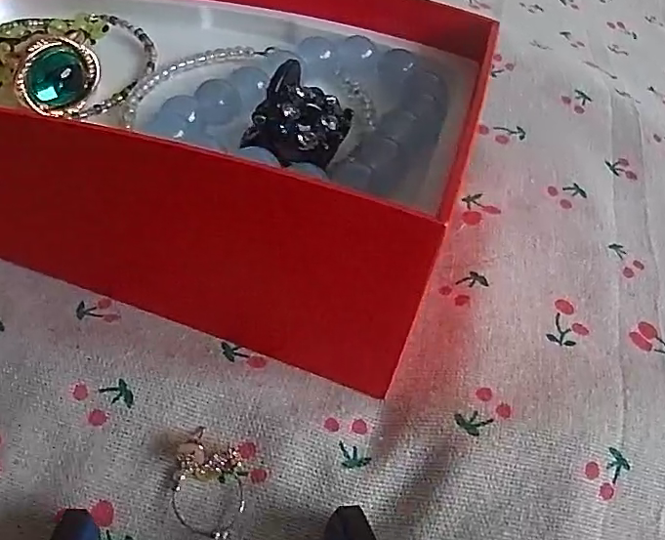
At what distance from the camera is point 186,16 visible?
171 millimetres

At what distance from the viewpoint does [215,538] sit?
0.109 metres

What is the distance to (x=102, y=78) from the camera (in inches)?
6.06

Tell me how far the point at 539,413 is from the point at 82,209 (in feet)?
0.369

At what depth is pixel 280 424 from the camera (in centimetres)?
12.7

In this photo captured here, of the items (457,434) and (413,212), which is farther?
(457,434)

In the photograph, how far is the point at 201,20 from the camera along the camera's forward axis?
0.171 metres

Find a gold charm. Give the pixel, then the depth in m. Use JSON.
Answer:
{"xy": [210, 483], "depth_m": 0.117}

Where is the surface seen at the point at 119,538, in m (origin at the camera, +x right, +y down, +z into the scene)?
(-0.042, 0.054, 0.106)

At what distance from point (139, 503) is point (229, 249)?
56 millimetres

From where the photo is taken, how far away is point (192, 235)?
0.387 feet

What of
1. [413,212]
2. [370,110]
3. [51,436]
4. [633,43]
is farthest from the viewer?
[633,43]

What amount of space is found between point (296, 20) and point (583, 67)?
13.9 centimetres

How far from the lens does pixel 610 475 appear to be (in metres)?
0.121

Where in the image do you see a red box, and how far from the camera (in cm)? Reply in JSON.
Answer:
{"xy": [138, 218], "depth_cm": 12.0}

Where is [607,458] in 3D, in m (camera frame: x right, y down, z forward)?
(0.065, 0.040, 0.124)

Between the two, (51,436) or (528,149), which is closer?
(51,436)

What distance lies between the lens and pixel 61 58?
0.137 metres

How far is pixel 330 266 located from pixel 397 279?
0.042 feet
